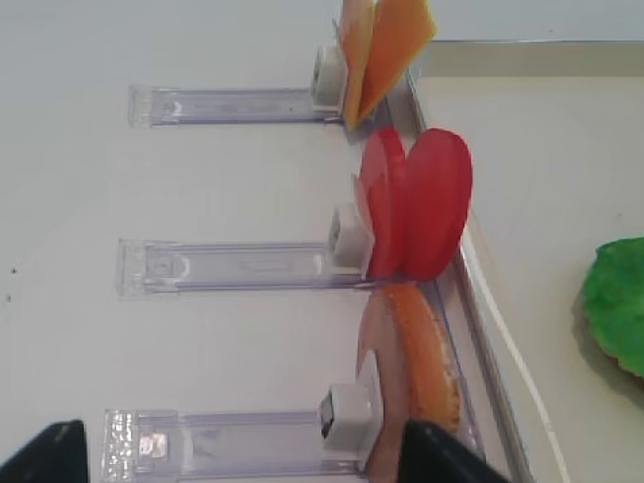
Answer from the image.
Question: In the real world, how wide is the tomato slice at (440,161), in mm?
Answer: 29 millimetres.

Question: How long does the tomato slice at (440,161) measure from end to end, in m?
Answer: 0.078 metres.

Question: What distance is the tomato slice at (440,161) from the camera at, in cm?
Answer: 34.0 centimetres.

